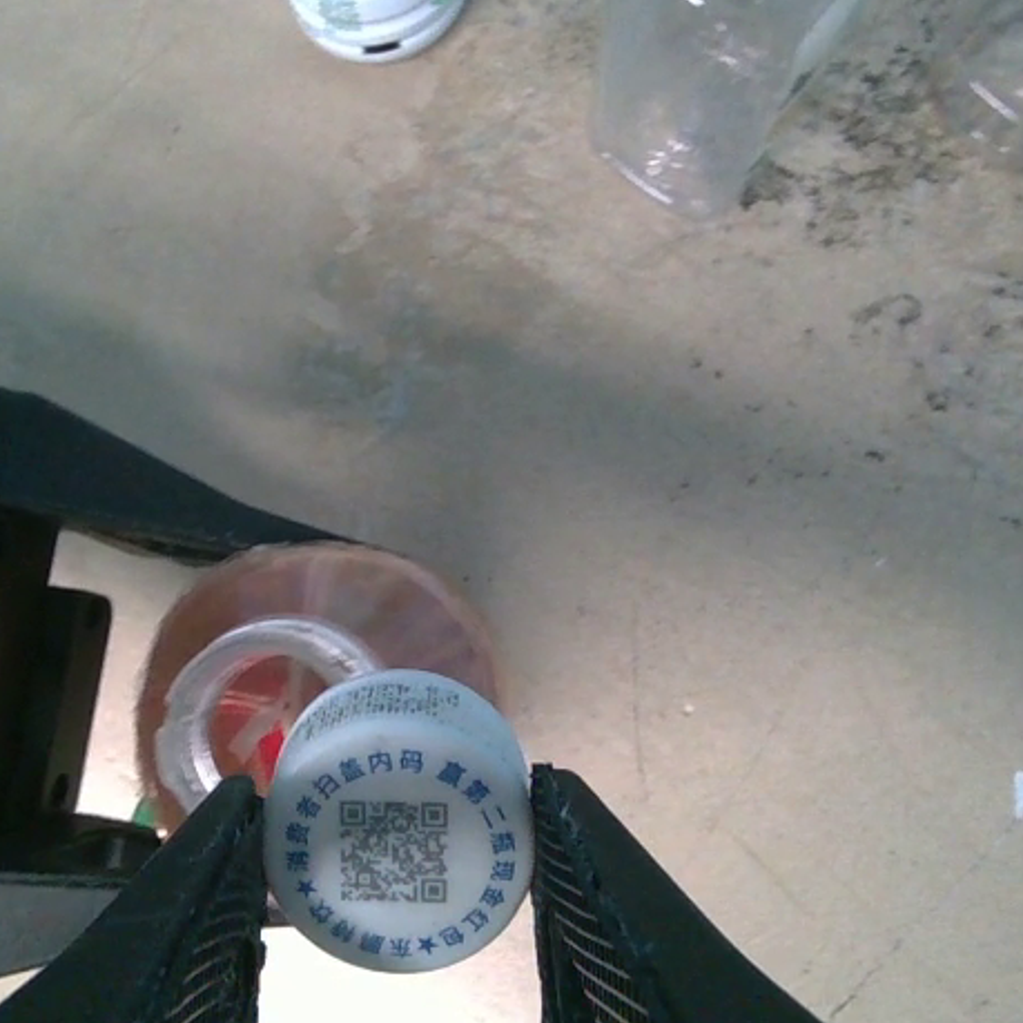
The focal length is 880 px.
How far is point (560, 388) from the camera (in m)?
0.29
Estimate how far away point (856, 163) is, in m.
0.29
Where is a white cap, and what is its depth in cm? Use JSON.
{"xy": [397, 799], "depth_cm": 8.9}
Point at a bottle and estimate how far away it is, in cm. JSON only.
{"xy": [700, 67], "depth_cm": 23.0}
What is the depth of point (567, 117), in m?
0.31
